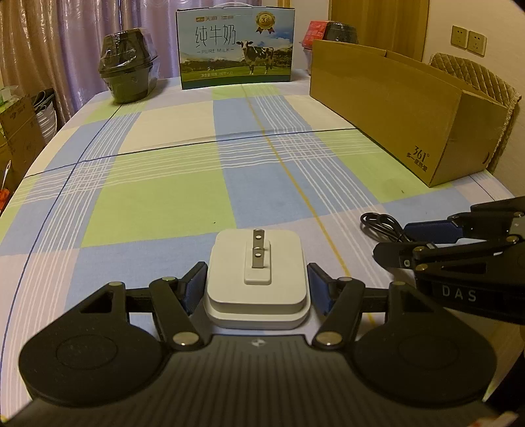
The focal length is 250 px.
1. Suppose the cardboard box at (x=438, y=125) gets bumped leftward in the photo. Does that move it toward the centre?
yes
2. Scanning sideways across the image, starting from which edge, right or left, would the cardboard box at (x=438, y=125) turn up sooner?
right
